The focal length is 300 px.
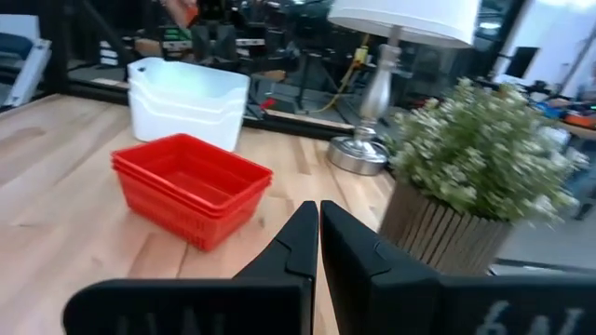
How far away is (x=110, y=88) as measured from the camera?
26.72 inches

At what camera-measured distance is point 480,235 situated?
0.291 metres

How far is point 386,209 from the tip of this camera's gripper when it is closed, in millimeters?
287

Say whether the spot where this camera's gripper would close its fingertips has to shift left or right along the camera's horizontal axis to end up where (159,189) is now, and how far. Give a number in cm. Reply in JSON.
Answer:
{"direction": "left", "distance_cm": 15.1}

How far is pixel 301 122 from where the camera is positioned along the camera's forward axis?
0.769 meters

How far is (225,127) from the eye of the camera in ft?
1.692

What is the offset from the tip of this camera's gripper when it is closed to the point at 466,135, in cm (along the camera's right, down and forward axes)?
(14.3, -4.7, 16.3)

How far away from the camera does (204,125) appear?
509mm

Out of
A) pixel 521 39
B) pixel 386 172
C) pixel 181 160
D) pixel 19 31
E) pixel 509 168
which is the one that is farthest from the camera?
pixel 521 39

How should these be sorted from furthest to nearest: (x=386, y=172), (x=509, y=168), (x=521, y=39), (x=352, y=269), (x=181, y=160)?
(x=521, y=39) > (x=386, y=172) > (x=181, y=160) > (x=509, y=168) > (x=352, y=269)

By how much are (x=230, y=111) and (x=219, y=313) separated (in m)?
0.490

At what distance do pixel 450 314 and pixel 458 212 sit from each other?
0.285 m

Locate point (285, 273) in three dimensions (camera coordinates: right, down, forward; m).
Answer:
(-0.002, 0.021, 0.060)

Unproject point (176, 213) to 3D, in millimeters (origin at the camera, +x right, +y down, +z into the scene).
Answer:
(-125, 49, 317)

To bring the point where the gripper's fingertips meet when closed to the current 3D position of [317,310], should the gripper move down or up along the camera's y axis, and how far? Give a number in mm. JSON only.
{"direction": "down", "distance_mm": 118}

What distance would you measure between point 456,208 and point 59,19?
75.2 cm

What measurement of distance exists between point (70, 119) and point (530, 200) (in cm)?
67.6

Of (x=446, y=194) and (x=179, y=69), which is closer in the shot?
(x=446, y=194)

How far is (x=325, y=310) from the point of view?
28.9 centimetres

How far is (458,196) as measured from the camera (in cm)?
27.4

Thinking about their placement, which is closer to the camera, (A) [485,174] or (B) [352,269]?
(B) [352,269]

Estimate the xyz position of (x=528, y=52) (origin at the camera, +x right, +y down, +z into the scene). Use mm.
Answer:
(2396, -1173, 3092)

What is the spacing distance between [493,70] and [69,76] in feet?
14.213

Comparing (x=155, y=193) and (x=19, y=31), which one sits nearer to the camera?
(x=155, y=193)

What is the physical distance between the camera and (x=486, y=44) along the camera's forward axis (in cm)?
377.3

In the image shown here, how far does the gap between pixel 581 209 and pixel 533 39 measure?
2.153 m

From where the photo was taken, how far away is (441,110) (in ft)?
0.977
